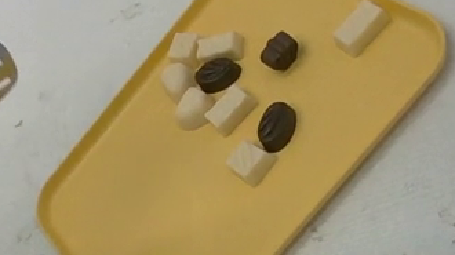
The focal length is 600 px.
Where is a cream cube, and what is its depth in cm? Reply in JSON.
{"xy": [368, 18], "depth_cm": 40.6}
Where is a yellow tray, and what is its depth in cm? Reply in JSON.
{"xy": [170, 236], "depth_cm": 45.5}
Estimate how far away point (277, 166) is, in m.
0.424
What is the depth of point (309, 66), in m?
0.436
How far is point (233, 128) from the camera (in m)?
0.453
